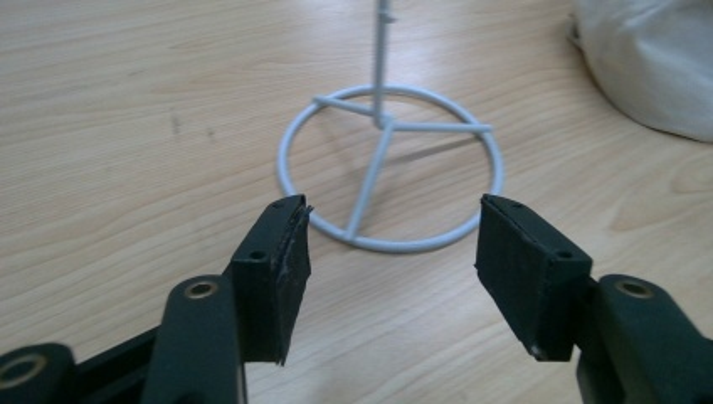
The spot at (x=121, y=221) has a depth from the camera of 19.9 cm.
The distance separating the spot at (x=121, y=221) and the spot at (x=200, y=315) is roughly 17.2 cm.
The estimated depth of the spot at (x=200, y=315) from the camera is 6.1 cm.
The spot at (x=488, y=128) is at a depth of 23.4 cm.
The estimated depth of the spot at (x=617, y=140) from the camera is 24.2 cm.
The depth at the spot at (x=150, y=288) is 17.6 cm.
